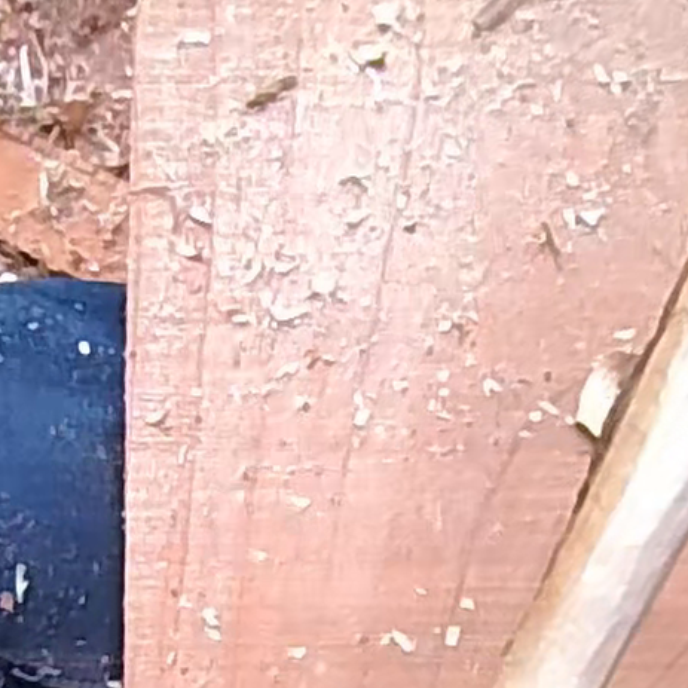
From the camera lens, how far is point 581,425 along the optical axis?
0.297m

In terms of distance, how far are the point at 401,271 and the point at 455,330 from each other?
0.022 m

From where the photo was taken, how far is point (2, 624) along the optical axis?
26.3 centimetres

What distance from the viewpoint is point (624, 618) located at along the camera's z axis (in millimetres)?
148

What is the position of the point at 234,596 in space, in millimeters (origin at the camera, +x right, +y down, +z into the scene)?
(-29, 66, 271)

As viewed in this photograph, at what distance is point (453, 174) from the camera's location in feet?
1.027

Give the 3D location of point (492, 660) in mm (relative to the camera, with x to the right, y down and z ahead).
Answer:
(39, 83, 277)

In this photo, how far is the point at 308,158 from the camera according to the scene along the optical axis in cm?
30.8

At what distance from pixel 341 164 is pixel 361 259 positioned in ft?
0.093

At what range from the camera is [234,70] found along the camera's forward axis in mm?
312

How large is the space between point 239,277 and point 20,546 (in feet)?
0.310

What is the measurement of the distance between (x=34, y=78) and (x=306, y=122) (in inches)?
8.18

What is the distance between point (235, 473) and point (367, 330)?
54 millimetres

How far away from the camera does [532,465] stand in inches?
11.57

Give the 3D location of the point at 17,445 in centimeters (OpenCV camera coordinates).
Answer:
(-8.9, 2.7, 27.7)

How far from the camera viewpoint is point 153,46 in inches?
12.21

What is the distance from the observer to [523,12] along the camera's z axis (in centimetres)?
32.9
